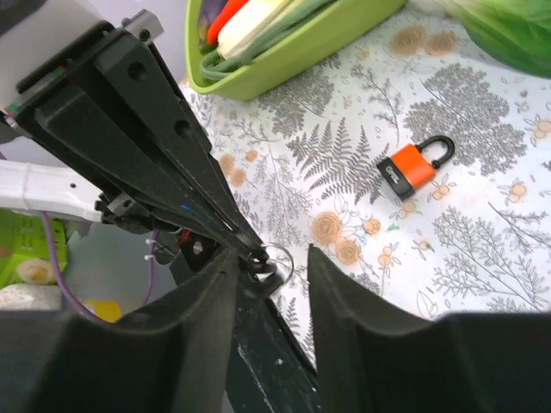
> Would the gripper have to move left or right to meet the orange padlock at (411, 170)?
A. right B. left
A
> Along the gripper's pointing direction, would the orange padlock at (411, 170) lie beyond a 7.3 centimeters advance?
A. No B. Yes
B
